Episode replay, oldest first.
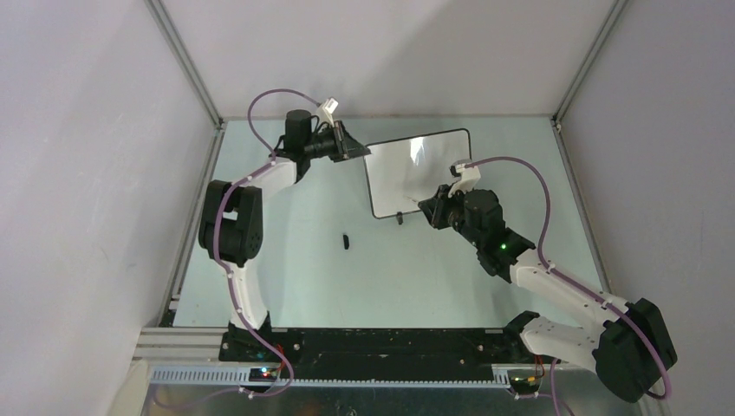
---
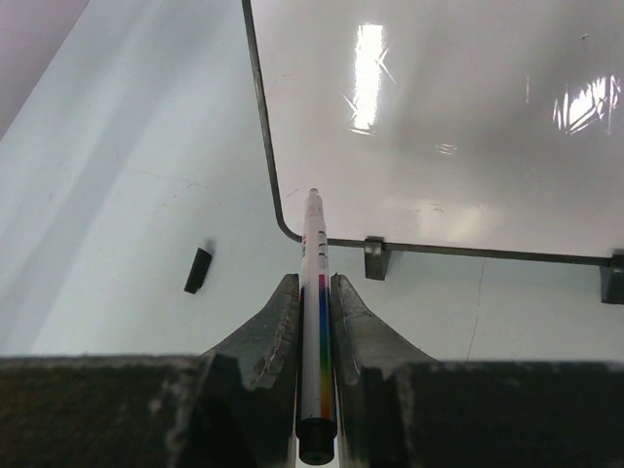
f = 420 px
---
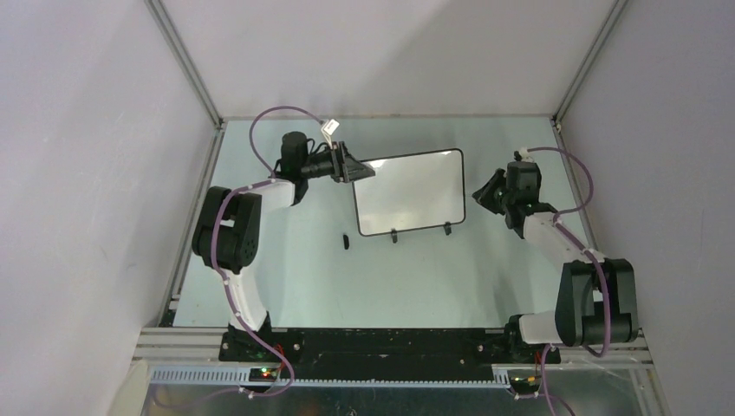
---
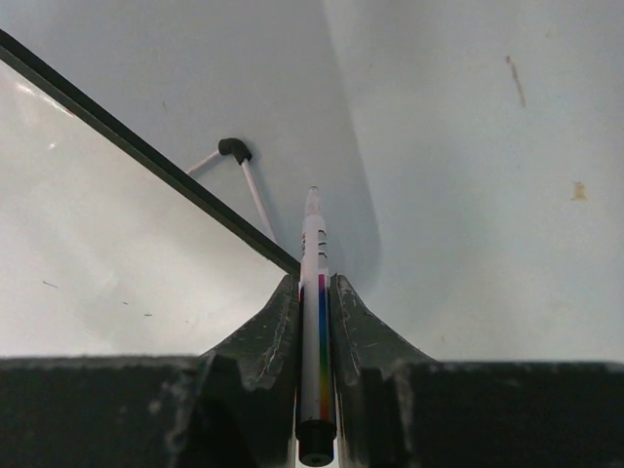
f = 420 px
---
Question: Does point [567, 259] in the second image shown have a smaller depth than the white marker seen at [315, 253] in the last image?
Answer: no

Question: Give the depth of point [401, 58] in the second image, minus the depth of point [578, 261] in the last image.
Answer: 6.2 centimeters

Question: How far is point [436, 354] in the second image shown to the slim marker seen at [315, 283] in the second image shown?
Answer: approx. 19.1 centimeters

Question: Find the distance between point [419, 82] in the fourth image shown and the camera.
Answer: approx. 21.2 centimeters

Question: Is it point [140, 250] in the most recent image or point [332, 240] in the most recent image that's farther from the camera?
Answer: point [332, 240] in the most recent image

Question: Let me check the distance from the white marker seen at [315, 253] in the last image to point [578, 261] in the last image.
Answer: approx. 12.4 centimeters

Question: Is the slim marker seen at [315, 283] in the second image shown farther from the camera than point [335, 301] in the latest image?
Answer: yes

